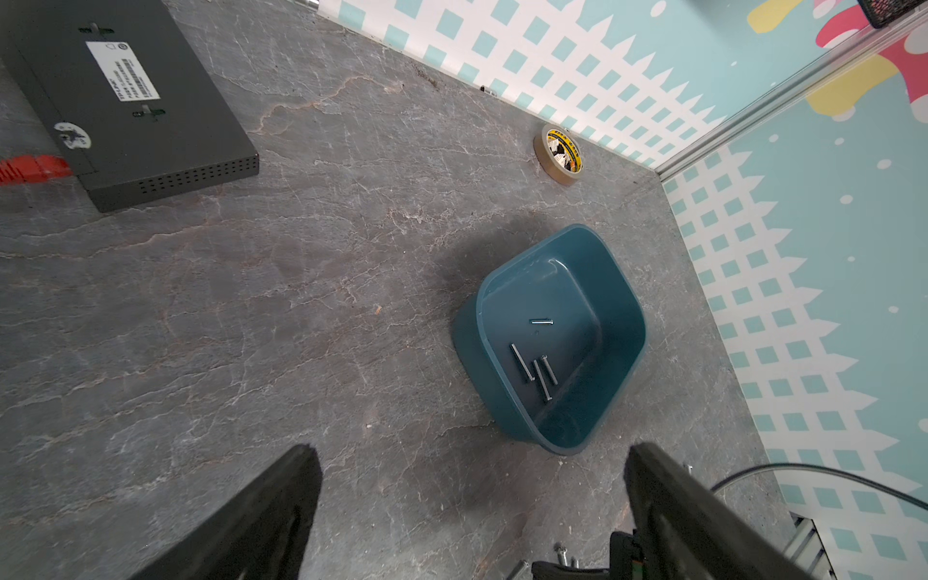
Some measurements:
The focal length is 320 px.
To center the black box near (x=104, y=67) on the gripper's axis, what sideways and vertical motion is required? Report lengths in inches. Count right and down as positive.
[-9.5, -4.3]
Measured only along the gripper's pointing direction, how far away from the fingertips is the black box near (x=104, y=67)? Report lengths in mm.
189
